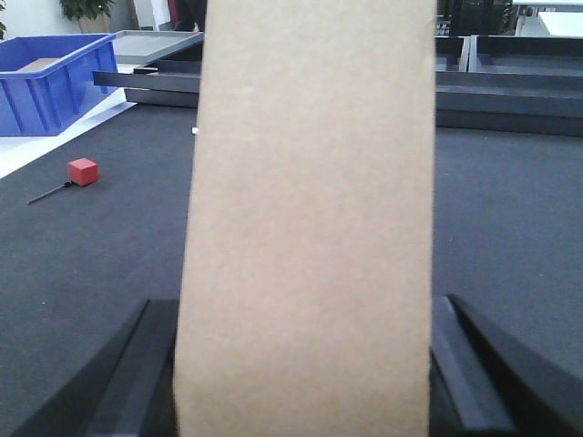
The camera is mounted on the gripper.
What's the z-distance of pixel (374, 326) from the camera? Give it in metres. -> 0.080 metres
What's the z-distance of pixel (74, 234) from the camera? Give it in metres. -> 0.700 metres
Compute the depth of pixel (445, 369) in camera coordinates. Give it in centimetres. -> 8.2 centimetres
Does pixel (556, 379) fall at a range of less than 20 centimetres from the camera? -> Yep
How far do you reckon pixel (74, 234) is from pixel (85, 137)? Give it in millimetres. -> 414 millimetres
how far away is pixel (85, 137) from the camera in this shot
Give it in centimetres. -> 103.7 centimetres
